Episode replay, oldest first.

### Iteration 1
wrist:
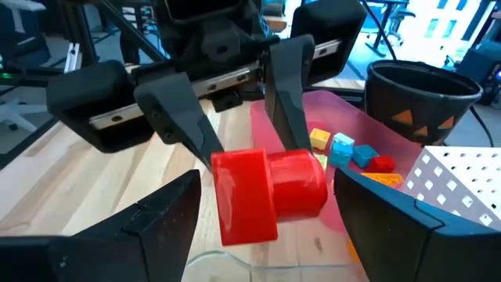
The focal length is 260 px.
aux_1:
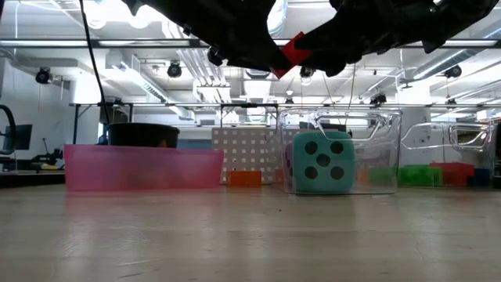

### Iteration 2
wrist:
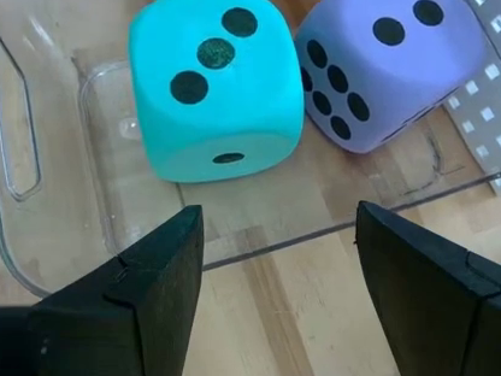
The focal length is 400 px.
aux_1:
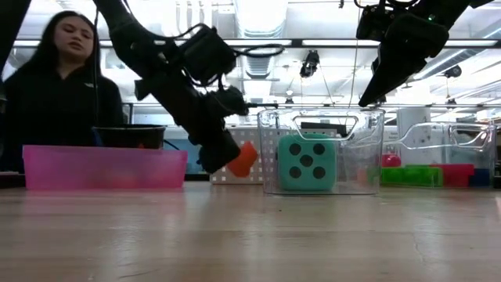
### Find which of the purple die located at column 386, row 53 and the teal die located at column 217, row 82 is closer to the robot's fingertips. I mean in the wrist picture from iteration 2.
teal die

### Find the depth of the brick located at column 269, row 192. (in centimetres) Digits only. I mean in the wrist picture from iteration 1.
8.3

